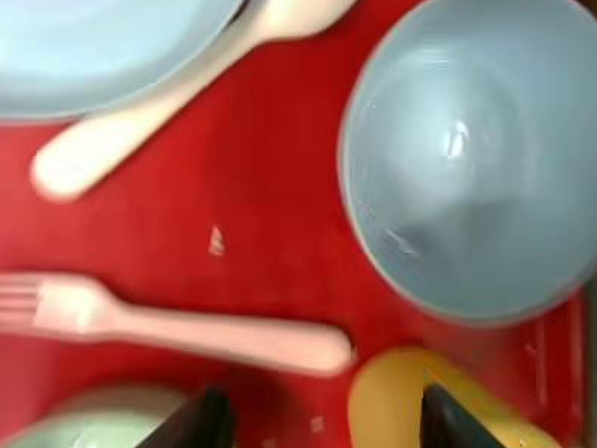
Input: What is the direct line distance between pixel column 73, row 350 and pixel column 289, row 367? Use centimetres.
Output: 9.5 centimetres.
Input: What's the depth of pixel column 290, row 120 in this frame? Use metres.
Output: 0.207 metres.
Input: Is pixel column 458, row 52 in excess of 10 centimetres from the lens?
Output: Yes.
